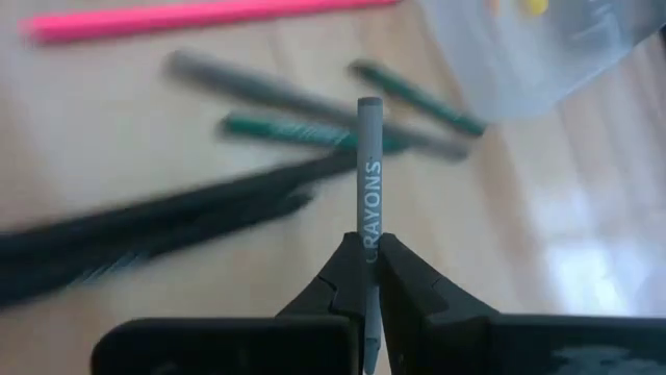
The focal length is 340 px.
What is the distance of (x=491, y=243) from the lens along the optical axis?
0.192 m

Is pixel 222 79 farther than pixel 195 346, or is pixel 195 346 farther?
pixel 222 79

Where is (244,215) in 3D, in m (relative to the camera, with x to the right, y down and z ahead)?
(-0.033, 0.009, 0.126)

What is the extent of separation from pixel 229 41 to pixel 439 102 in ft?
0.374

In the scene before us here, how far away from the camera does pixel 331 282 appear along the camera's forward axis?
72 mm

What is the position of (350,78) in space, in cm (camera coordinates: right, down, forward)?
(0.8, -5.3, 16.1)

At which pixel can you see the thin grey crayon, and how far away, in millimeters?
(370, 178), 96 millimeters

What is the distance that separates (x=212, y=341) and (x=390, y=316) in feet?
0.169

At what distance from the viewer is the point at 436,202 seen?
176 mm

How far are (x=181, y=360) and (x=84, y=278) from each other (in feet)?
0.300

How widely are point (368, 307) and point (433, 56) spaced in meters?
0.152

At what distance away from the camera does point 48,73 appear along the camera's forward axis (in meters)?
0.106

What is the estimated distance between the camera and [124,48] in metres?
0.117

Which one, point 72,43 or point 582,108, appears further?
point 582,108

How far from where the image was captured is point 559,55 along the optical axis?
9.36 inches

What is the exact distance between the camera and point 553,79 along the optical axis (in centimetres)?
23.4

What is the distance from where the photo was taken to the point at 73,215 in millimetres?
105

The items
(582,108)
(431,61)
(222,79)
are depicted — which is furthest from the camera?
(582,108)
